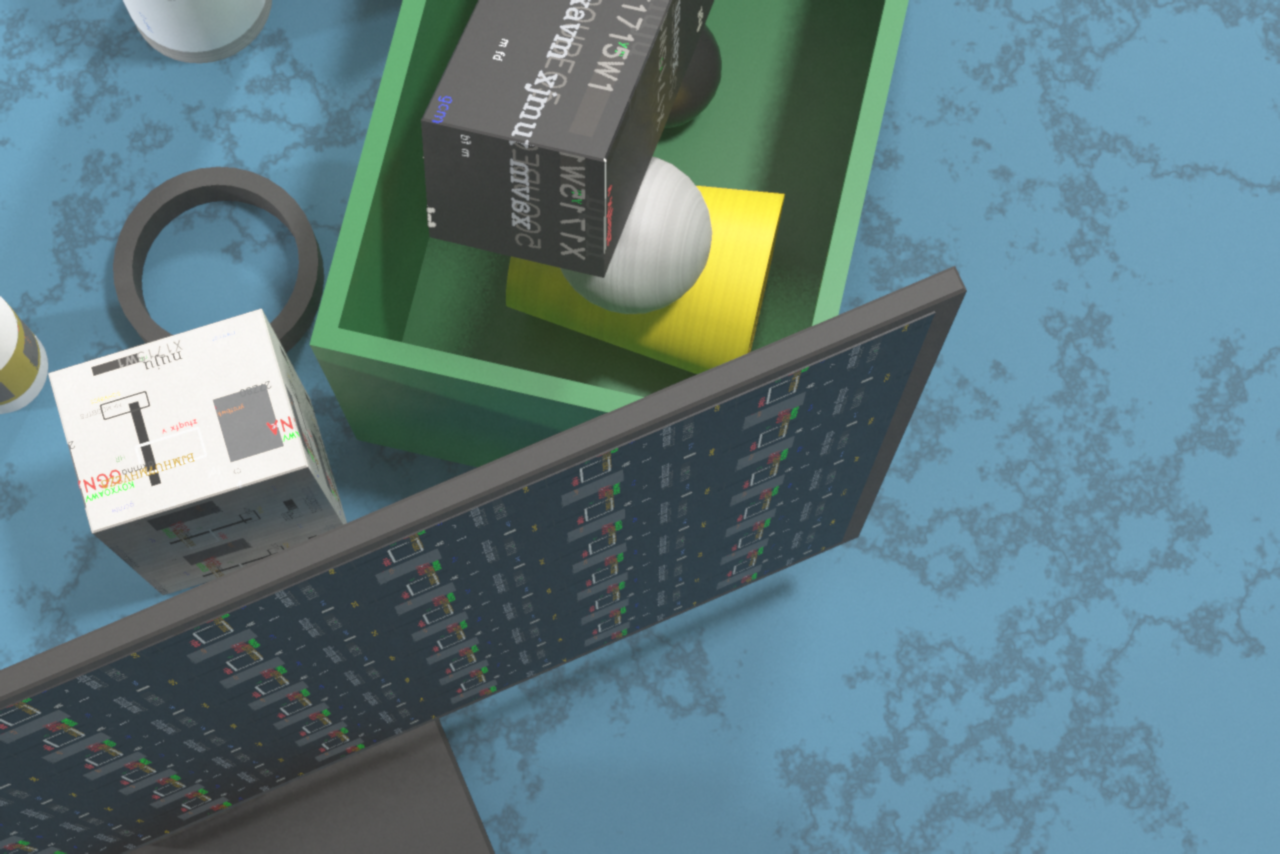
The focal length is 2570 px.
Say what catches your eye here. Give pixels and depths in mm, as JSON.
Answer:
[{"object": "box", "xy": [197, 452], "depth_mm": 1017}]

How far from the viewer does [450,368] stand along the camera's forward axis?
3.308 ft

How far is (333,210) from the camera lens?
1.201m

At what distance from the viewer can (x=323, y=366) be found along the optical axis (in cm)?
104.3

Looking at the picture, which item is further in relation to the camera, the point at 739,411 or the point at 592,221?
the point at 592,221

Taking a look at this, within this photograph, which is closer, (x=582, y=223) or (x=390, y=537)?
(x=390, y=537)

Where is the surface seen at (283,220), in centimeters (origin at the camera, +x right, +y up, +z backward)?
(-16.5, 9.6, -119.0)

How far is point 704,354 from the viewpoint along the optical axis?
3.667ft

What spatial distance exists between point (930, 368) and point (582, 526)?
11.9 cm

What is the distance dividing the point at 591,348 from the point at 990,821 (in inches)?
10.99

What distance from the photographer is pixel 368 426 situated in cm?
114.0

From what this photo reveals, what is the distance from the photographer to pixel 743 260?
110.1 centimetres

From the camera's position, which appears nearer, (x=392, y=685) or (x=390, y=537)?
(x=390, y=537)

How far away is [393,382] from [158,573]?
154 mm

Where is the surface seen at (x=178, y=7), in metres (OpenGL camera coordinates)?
(-0.207, 0.188, -1.151)

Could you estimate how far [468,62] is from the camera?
991 mm

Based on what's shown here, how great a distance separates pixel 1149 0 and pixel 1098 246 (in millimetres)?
126

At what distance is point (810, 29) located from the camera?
1.218 meters
